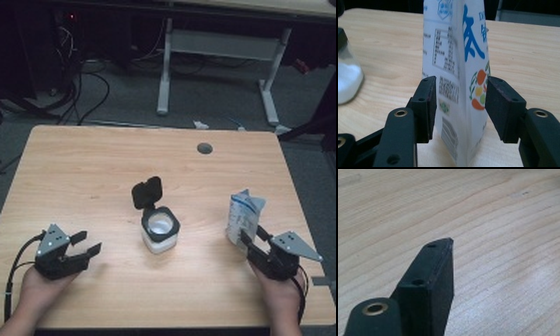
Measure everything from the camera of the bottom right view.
Q1. Please report the distance between the lens and point x=389, y=309. I need it in metres.
A1. 0.070

Q2. Depth to point x=520, y=204, please. I need it in metres.
A2. 0.197

Q3. Which is further off, point x=440, y=263 or point x=523, y=317?
A3. point x=523, y=317

Q4. Identify whichever of point x=492, y=305 and point x=402, y=292 lies farther from the camera.
A4. point x=492, y=305

Q5. Measure point x=523, y=317 to point x=389, y=309, straight line. I need it in metres.
A5. 0.086

Q6. Give me the range from the camera to point x=387, y=316. I need it in metres.
A6. 0.068

